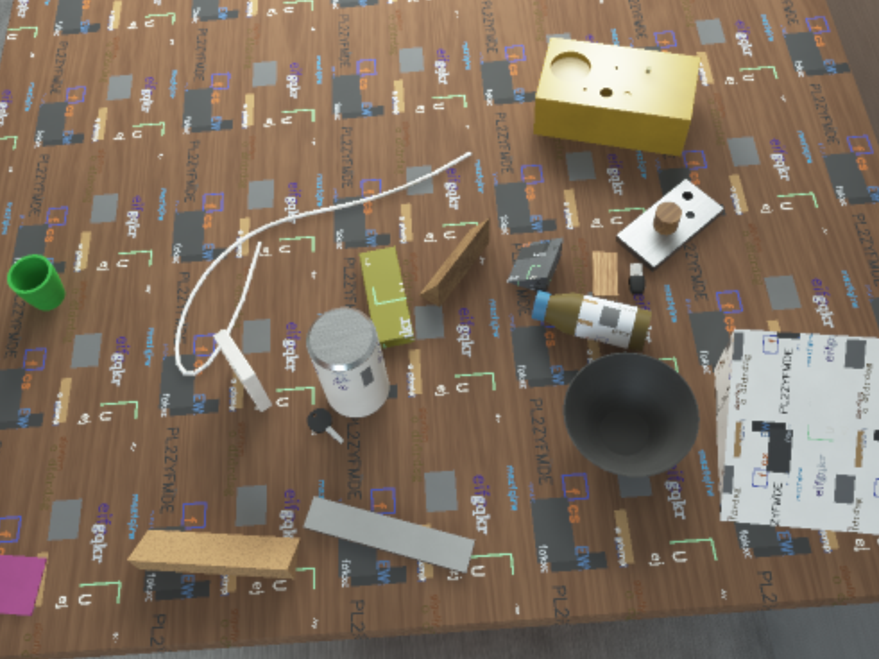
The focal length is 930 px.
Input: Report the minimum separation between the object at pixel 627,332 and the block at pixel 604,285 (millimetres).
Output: approx. 8 millimetres
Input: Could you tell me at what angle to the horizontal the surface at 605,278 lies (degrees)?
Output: approx. 0 degrees
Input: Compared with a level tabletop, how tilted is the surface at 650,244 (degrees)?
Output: approx. 0 degrees
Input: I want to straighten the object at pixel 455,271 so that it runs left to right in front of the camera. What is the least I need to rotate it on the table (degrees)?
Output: approx. 56 degrees
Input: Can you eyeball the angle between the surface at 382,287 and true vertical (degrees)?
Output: approx. 90 degrees
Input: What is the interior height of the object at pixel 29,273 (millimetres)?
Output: approx. 47 millimetres
